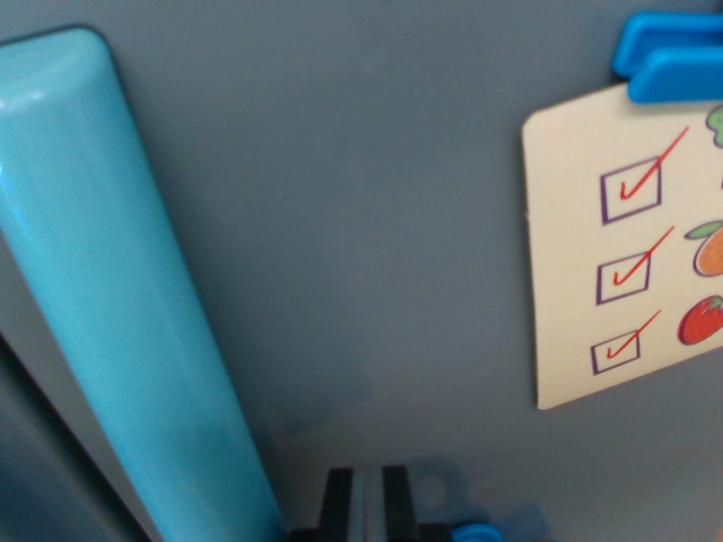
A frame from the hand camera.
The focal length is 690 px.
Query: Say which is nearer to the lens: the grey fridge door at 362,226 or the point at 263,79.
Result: The point at 263,79 is closest.
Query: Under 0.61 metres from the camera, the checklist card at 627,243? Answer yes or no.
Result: yes
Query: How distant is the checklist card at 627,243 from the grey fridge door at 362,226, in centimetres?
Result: About 10.5 centimetres, straight-line.
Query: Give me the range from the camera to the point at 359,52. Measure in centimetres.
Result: Looks like 19.6 centimetres.
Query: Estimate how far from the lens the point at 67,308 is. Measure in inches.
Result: 7.4 inches, roughly.
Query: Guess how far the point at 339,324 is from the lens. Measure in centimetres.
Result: The depth is 25.9 centimetres.
